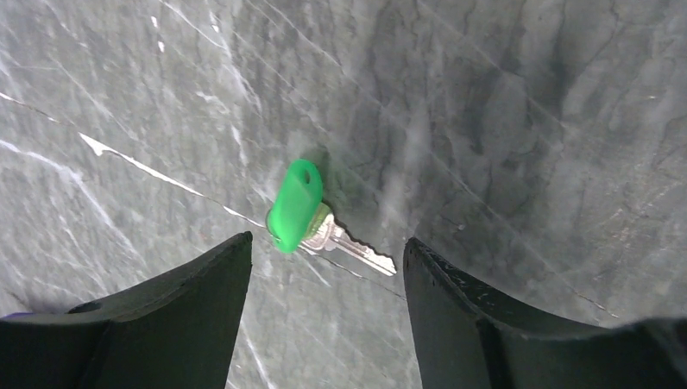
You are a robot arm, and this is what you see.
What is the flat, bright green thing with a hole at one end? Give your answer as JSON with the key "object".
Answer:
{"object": "key tag"}
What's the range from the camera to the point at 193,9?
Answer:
The z-distance from the camera to the point at 193,9 is 16.1 centimetres.
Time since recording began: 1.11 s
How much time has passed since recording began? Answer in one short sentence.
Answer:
1.11 s have passed since recording began.
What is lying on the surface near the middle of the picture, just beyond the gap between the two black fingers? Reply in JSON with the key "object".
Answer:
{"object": "key with a tag"}
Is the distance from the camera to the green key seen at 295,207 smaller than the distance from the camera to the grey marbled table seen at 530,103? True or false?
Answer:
False.
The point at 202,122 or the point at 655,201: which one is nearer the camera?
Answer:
Looking at the point at 202,122 and the point at 655,201, what sits nearer the lens is the point at 655,201.
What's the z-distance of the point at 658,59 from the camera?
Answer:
The point at 658,59 appears at a camera distance of 10.0 centimetres.
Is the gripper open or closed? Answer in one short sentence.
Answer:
The gripper is open.
